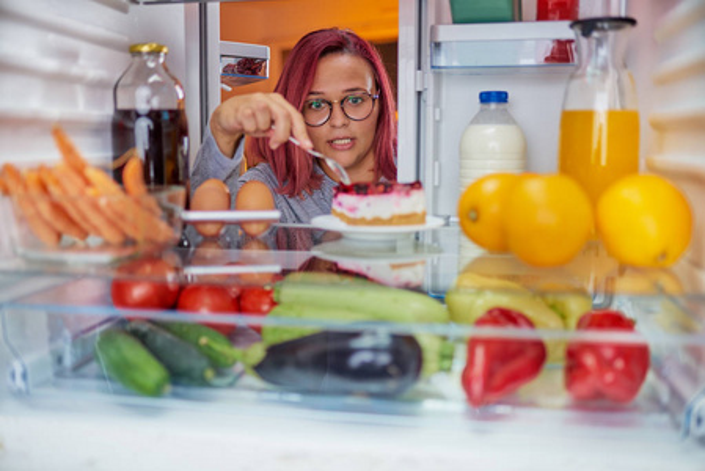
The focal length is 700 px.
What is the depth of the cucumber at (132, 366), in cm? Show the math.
Endpoints: (100, 333), (161, 394)
Physical size: about 9.0 cm
Apparent size = sqrt((161 - 100)^2 + (394 - 333)^2) = 86 px
Distance from the camera = focal length * physical size / apparent size = 700 * 9.0 / 86 = 73.3 cm
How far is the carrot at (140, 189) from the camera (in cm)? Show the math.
Endpoints: (133, 155), (156, 216)
Physical size: about 7.2 cm
Apparent size = sqrt((156 - 133)^2 + (216 - 155)^2) = 65 px
Distance from the camera = focal length * physical size / apparent size = 700 * 7.2 / 65 = 77.5 cm
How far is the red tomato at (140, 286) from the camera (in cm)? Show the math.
Endpoints: (110, 286), (179, 286)
Physical size: about 7.4 cm
Apparent size = 179 - 110 = 69 px
Distance from the camera = focal length * physical size / apparent size = 700 * 7.4 / 69 = 75.1 cm
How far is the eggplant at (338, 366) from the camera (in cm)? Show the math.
Endpoints: (256, 365), (421, 371)
Physical size: about 15.9 cm
Apparent size = sqrt((421 - 256)^2 + (371 - 365)^2) = 165 px
Distance from the camera = focal length * physical size / apparent size = 700 * 15.9 / 165 = 67.5 cm
